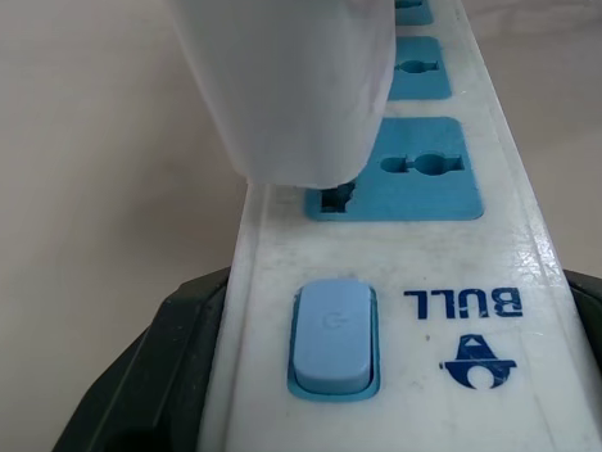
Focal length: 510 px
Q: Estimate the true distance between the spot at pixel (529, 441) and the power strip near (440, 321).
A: 20 mm
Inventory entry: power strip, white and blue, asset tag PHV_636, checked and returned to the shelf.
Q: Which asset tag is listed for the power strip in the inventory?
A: The listed asset tag is PHV_636.
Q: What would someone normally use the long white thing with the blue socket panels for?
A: It's normally used to plug several electrical devices into one power source.
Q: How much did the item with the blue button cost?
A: I can't tell its price from the photo.
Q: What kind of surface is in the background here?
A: A plain, smooth beige surface
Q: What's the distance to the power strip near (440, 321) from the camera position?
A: 73 mm
